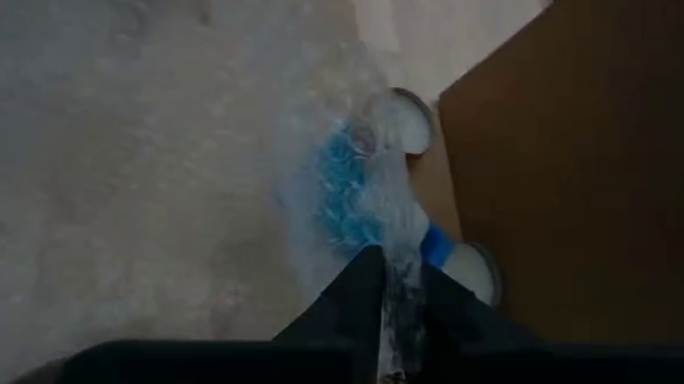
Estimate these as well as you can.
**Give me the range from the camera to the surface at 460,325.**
The depth is 6.1 cm.

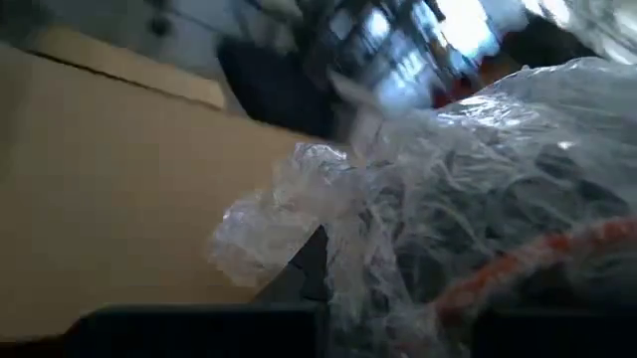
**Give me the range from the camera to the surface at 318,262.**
The depth is 7.3 cm.

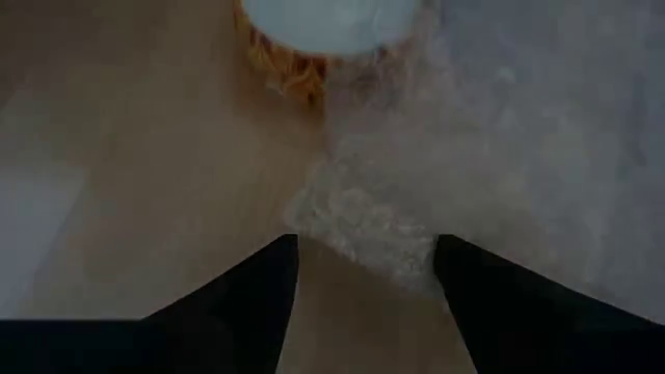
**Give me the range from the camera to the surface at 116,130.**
The depth is 11.6 cm.

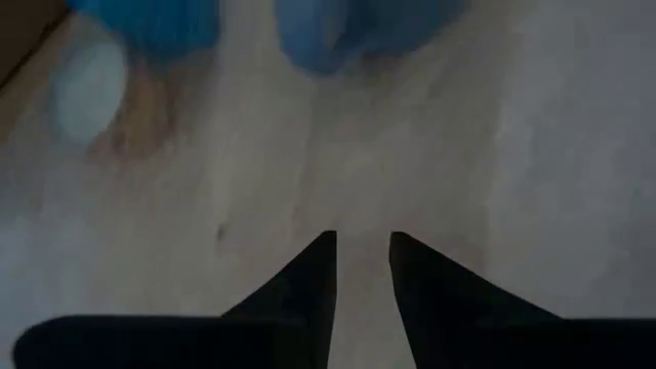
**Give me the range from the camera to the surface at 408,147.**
The depth is 15.0 cm.

